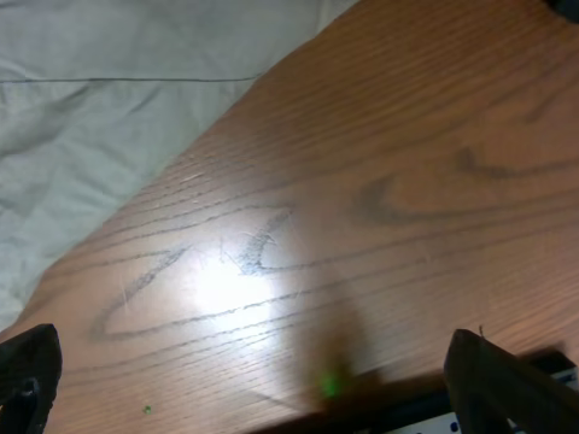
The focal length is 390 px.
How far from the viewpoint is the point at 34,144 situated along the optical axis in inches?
7.81

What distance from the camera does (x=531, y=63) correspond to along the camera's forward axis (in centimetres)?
27.6

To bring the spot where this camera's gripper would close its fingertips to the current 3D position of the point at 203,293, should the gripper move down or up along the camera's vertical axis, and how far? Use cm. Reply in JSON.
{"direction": "down", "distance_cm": 2.6}

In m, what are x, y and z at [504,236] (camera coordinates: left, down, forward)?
(-0.166, 0.016, 0.319)

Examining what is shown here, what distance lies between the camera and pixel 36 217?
21.0cm

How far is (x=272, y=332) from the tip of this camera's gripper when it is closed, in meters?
0.236

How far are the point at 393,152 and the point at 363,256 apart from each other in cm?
8.2

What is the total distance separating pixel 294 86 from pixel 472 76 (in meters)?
0.120

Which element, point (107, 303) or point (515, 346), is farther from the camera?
point (515, 346)

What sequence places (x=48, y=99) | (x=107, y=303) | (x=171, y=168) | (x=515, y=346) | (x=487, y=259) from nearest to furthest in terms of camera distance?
1. (x=48, y=99)
2. (x=171, y=168)
3. (x=107, y=303)
4. (x=487, y=259)
5. (x=515, y=346)

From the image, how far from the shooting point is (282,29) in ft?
0.700

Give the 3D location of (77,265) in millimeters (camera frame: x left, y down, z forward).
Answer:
(161, 37, 283)

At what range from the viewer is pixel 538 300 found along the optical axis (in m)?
0.343

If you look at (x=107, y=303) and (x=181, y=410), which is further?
(x=181, y=410)

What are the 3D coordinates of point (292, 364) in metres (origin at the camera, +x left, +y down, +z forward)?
(-0.002, 0.126, 0.336)

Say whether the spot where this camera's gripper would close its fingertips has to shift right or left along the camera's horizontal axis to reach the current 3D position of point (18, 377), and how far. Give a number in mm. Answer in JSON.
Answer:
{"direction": "left", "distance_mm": 46}

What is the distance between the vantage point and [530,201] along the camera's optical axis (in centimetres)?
31.1

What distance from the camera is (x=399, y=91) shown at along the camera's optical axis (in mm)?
271

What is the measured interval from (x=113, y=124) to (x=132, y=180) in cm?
3.3

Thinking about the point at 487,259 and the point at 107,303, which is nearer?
the point at 107,303

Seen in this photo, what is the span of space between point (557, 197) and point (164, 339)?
0.325 m

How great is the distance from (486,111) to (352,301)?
0.170 metres

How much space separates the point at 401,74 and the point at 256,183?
122 mm

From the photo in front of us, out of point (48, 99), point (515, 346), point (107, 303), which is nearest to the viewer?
point (48, 99)

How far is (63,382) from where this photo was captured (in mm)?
315

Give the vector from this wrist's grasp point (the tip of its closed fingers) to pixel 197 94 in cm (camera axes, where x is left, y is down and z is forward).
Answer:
(4.3, -10.3, 12.1)

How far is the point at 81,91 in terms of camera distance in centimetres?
19.8
